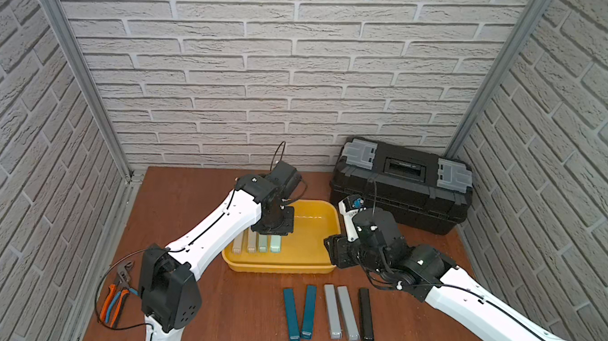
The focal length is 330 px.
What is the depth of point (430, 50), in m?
0.914
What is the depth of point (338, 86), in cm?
100.1
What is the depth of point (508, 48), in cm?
87.8
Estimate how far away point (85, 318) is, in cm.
90.4
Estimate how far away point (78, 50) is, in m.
0.896
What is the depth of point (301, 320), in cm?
86.2
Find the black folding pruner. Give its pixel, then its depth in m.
(364, 294), 0.901 m
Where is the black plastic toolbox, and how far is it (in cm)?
(429, 192), 95.7 cm
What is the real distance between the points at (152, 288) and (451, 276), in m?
0.469
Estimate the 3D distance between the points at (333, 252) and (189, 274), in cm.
32.7
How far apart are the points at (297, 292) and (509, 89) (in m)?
0.829
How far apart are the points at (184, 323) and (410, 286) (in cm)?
36.5
